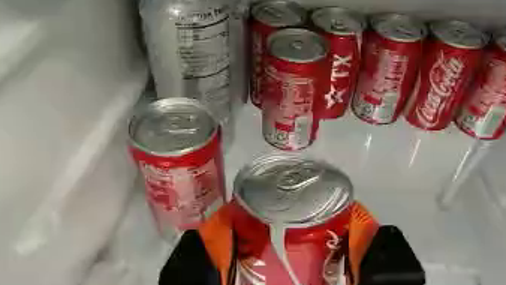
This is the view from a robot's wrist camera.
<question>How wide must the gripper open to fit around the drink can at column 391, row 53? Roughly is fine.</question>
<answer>It's about 6cm across.</answer>
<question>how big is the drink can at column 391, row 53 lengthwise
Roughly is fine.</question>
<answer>Maybe 11cm.</answer>
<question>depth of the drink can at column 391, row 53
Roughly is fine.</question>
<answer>Close to 33cm.</answer>
